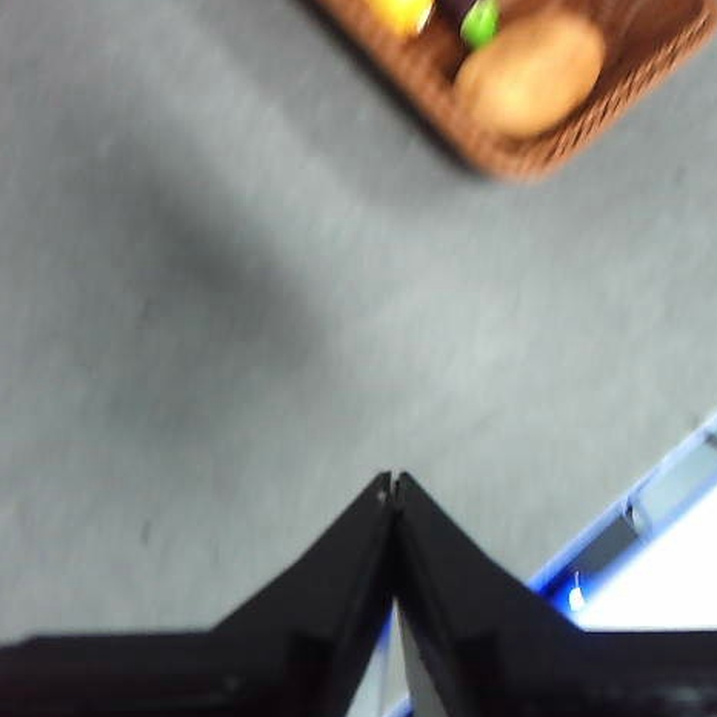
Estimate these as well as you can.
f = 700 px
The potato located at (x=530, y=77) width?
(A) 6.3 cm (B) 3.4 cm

A

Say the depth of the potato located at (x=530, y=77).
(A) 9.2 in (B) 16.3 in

B

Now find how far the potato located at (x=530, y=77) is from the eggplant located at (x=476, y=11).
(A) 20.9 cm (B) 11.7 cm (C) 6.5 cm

C

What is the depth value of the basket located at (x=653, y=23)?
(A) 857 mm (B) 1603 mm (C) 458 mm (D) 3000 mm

C

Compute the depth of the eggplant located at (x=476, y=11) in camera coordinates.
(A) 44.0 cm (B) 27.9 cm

A

